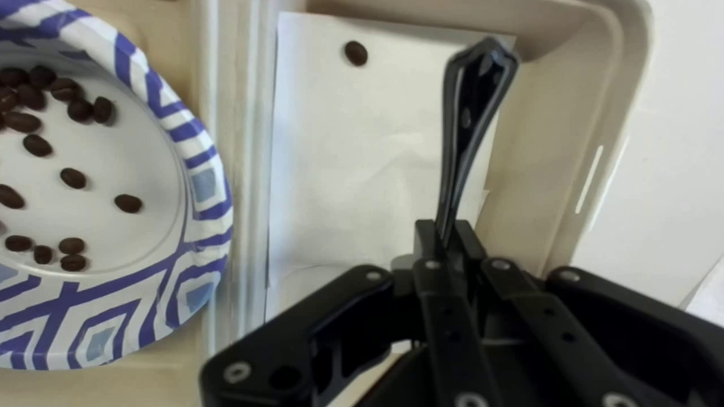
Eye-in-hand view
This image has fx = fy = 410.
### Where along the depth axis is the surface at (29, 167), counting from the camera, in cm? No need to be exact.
18

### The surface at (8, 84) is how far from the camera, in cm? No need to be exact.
16

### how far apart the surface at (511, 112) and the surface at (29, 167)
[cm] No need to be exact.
22

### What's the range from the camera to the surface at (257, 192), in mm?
172

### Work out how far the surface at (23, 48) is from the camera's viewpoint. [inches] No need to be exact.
6

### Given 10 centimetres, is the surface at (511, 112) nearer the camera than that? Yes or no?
No

